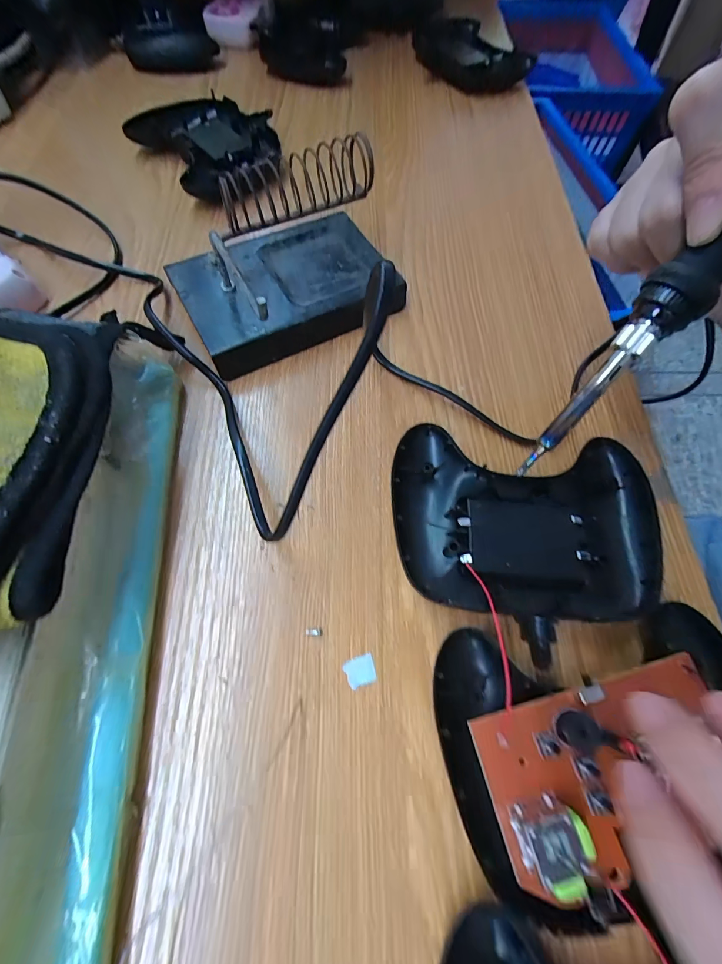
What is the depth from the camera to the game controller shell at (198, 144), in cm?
31.6
